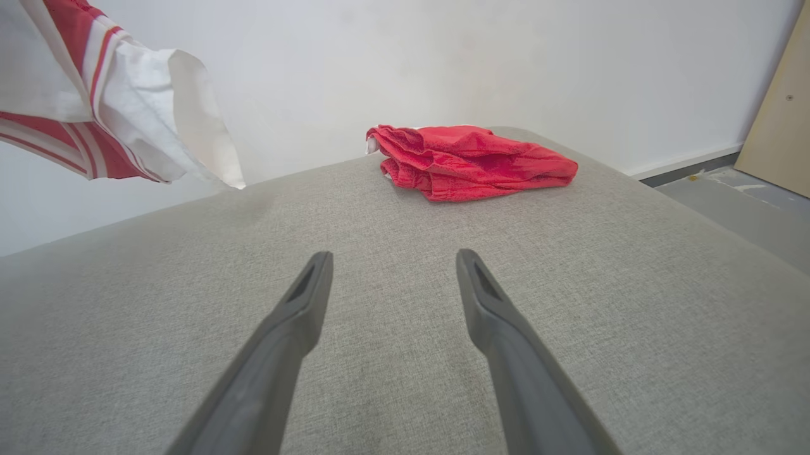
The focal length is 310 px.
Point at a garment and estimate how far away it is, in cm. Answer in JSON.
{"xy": [108, 103], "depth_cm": 22.2}
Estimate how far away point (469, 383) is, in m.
0.161
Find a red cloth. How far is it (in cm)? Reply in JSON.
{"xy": [454, 162], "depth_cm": 27.4}
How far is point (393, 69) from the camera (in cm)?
53.3
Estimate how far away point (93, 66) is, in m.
0.209
